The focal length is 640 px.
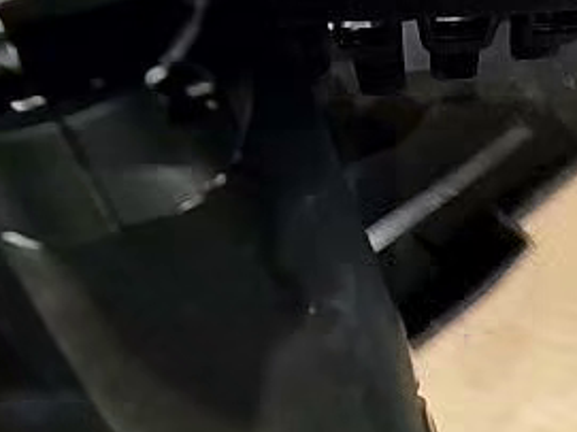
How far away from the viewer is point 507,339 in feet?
0.62

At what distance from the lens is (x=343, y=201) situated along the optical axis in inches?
2.64

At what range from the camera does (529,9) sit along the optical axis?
6.5 cm

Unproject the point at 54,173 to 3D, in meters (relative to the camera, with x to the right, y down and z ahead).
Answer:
(-0.018, -0.003, 0.054)

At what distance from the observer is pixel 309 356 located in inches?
2.58

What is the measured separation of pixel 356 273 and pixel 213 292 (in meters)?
0.02

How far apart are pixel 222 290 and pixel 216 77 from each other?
19 millimetres

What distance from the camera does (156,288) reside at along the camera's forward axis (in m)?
0.06

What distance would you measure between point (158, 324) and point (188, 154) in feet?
0.06

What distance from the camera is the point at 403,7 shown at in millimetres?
65

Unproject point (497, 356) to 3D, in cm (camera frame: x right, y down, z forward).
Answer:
(6.4, 4.3, 18.8)

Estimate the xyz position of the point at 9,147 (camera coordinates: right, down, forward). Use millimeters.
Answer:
(-20, -5, 53)

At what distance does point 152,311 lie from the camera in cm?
6.1

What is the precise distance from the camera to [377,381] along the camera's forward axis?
71 millimetres

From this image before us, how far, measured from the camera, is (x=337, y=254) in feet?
0.21
